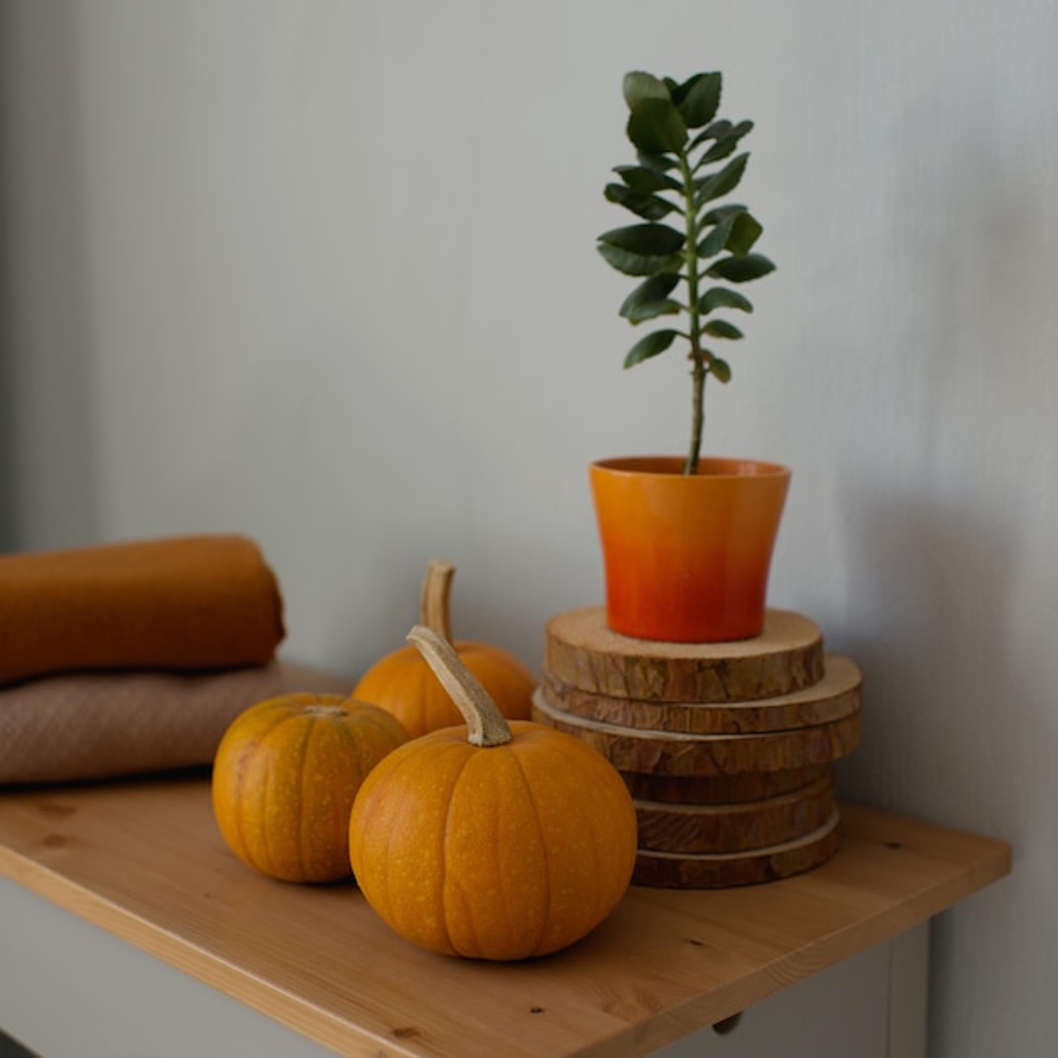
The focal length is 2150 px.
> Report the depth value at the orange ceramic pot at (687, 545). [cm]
100.7
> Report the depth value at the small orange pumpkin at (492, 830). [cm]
90.1
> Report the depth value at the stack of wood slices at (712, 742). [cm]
98.0
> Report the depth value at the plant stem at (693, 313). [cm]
100.5
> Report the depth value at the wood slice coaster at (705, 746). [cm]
98.1
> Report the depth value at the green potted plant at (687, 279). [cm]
100.0
